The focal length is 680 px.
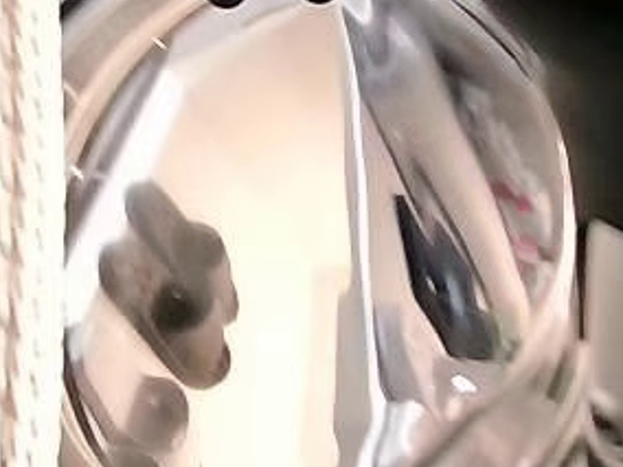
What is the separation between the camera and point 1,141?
0.744ft

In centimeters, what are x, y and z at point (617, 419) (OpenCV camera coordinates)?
(3.4, 2.1, 8.4)

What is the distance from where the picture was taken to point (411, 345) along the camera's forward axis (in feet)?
0.950

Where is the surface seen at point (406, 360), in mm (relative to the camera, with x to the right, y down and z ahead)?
(37, 51, 287)

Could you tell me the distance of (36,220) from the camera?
0.221 metres

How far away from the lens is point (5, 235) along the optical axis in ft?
0.724

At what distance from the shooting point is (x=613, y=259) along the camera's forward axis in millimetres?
73

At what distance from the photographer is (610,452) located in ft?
0.287

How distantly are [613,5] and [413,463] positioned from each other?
22.9 cm

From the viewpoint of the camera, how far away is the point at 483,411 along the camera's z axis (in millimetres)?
263

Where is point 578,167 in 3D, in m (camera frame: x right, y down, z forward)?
(0.026, -0.007, 0.072)

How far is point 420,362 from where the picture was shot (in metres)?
0.285

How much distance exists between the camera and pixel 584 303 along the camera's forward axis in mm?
81
